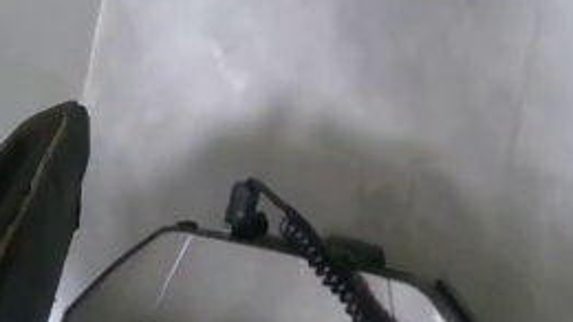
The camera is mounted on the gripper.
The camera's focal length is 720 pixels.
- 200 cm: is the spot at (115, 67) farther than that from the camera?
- no
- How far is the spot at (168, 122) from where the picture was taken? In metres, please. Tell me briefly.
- The spot at (168, 122) has a depth from the camera of 0.899 m.
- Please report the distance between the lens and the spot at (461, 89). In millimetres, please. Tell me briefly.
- The spot at (461, 89) has a depth from the camera of 757 mm.
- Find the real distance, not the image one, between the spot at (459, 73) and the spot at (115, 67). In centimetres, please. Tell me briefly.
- Going straight from the spot at (459, 73) to the spot at (115, 67) covers 44.0 cm.
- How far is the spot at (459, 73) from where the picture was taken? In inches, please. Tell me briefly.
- The range from the camera to the spot at (459, 73) is 29.9 in.
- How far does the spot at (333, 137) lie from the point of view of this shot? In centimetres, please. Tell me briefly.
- The spot at (333, 137) has a depth from the camera of 81.0 cm.
